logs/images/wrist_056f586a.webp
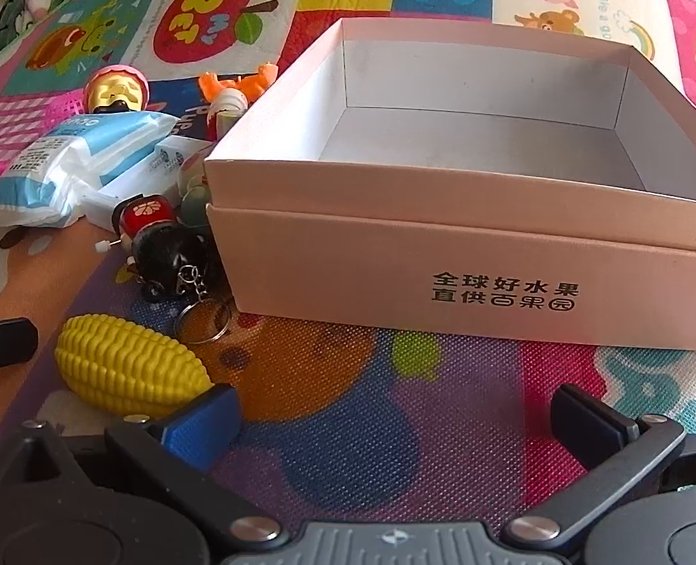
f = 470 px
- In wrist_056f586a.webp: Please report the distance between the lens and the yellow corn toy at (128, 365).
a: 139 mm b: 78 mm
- a: 139 mm
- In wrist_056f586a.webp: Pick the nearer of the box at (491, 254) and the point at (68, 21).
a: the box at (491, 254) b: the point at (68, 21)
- a: the box at (491, 254)
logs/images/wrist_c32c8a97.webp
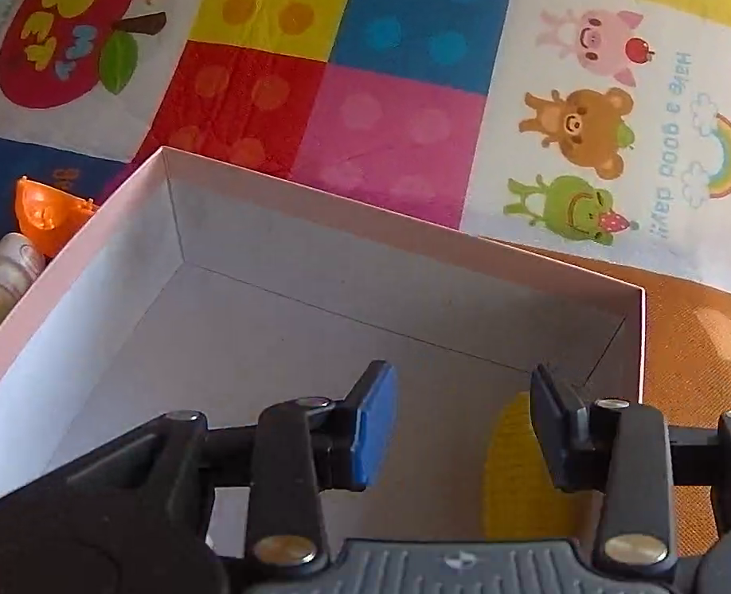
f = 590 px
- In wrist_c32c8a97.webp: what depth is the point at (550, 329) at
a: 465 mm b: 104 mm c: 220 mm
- c: 220 mm
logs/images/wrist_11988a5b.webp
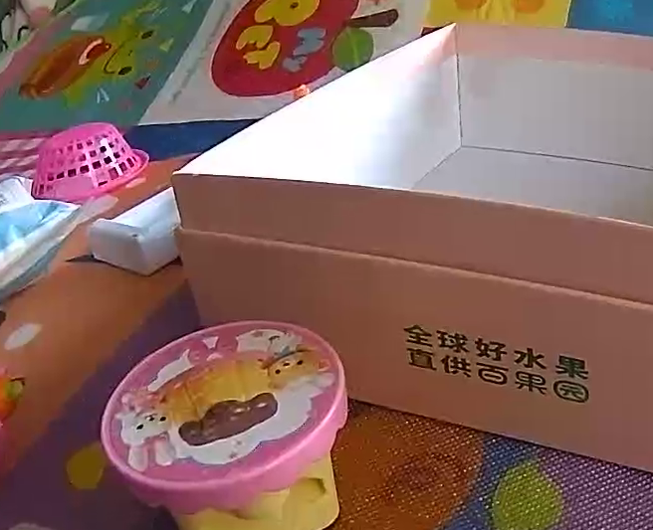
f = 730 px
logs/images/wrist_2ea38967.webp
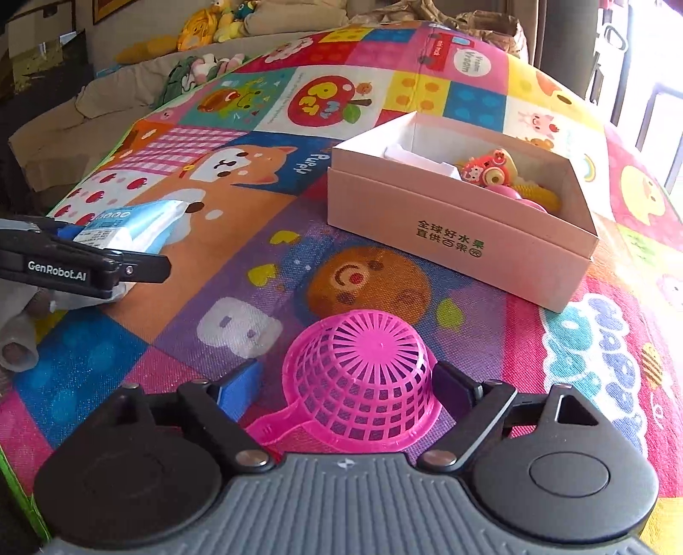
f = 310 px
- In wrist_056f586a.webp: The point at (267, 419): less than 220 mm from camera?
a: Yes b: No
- a: Yes
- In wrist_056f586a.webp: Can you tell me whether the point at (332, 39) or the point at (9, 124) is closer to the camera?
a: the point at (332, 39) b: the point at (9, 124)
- a: the point at (332, 39)
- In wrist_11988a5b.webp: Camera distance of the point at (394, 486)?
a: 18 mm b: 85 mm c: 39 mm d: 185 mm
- d: 185 mm
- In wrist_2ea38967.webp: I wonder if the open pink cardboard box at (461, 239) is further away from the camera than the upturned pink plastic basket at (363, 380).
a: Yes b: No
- a: Yes
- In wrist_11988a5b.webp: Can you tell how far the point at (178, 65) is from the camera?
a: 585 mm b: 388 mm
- a: 585 mm
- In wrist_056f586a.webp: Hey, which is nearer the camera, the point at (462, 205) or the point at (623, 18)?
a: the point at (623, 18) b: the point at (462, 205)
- b: the point at (462, 205)
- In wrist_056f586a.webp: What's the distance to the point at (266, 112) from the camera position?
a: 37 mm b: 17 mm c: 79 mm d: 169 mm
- d: 169 mm
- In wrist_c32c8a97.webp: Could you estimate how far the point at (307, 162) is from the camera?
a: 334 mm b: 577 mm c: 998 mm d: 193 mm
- a: 334 mm
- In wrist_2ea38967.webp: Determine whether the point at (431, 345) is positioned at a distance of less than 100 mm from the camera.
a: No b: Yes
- a: No
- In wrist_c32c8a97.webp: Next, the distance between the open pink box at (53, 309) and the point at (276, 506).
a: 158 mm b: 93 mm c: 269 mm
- a: 158 mm
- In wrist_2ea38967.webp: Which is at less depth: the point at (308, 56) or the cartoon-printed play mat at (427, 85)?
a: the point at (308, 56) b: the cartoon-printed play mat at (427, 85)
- b: the cartoon-printed play mat at (427, 85)
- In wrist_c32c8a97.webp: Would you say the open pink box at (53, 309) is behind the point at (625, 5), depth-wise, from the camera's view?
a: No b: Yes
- a: No
